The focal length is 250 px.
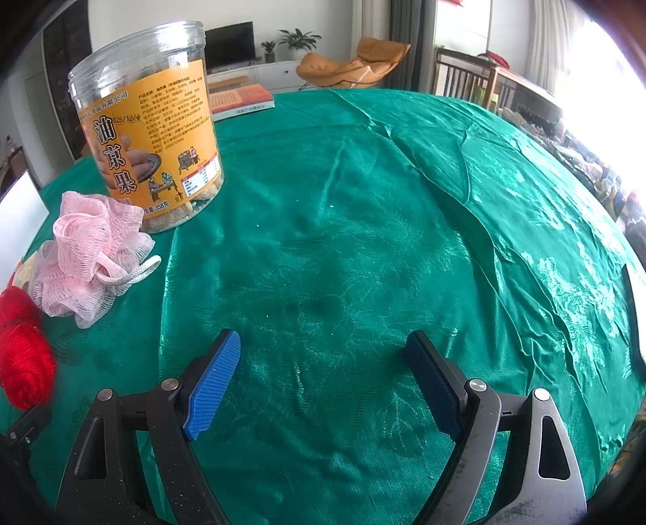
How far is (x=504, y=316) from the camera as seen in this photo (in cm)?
12.1

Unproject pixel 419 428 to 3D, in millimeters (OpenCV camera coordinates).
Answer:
(46, 74, 91)

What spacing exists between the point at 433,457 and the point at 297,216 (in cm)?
17.2

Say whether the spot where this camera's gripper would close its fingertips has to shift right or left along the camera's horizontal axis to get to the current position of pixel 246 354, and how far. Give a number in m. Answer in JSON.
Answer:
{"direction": "left", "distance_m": 0.038}

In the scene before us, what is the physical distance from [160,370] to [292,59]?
2.94 m

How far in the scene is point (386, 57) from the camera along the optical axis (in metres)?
1.45

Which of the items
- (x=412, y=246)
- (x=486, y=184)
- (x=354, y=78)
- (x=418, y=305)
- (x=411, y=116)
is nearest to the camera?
(x=418, y=305)

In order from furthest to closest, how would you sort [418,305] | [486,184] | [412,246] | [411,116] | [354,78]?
[354,78], [411,116], [486,184], [412,246], [418,305]

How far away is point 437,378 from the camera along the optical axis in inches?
2.98

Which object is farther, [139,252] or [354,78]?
[354,78]

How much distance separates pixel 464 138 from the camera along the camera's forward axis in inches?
11.56

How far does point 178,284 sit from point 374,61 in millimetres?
2314

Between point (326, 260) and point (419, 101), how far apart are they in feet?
1.61

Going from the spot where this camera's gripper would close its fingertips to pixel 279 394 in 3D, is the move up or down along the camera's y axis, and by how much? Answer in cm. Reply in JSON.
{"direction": "down", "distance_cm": 2.2}

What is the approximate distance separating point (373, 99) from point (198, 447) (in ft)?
1.77

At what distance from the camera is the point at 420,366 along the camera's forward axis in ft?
0.30

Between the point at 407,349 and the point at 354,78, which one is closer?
the point at 407,349

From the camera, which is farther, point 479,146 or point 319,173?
point 479,146

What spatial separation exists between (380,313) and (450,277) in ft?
0.18

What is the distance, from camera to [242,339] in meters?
0.12

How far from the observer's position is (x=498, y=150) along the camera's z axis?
0.28 m

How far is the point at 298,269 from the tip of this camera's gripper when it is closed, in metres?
0.04

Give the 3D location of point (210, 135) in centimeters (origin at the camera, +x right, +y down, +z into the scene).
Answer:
(-8.6, -10.3, 16.3)

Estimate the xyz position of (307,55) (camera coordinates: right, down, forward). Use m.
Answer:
(-0.097, -1.793, 1.544)

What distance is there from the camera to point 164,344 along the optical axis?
0.12 metres

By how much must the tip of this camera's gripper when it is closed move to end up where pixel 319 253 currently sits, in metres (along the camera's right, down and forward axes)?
(-0.001, -0.045, 0.027)

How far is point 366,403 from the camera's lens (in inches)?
4.00
